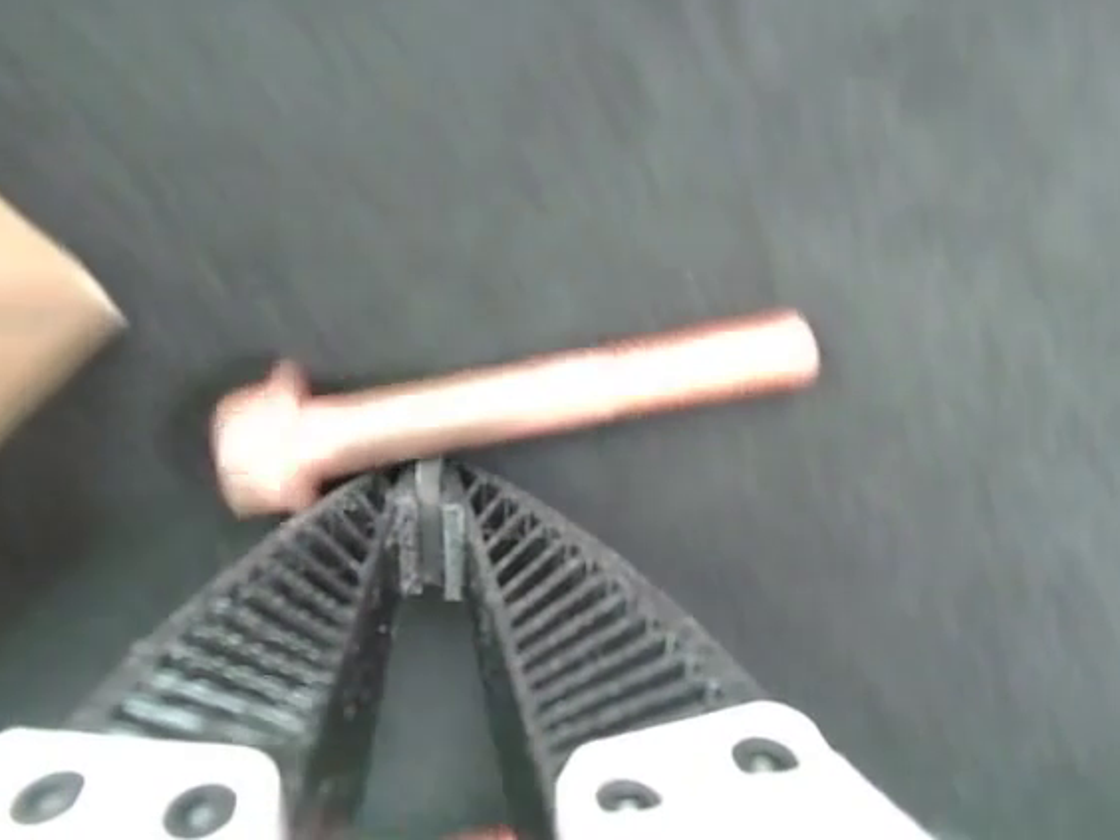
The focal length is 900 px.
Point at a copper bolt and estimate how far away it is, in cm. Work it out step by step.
Location: (280, 441)
Opposite edges: (215, 454), (798, 313)
Apparent size = √((798 − 215)² + (454 − 313)²) = 600 px
Physical size ≈ 8.8 cm
Depth = focal length × physical size ÷ apparent size = 900 × 8.8 ÷ 600 = 13.2 cm
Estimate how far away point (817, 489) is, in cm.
14.0
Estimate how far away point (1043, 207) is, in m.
0.138
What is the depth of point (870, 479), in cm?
14.0
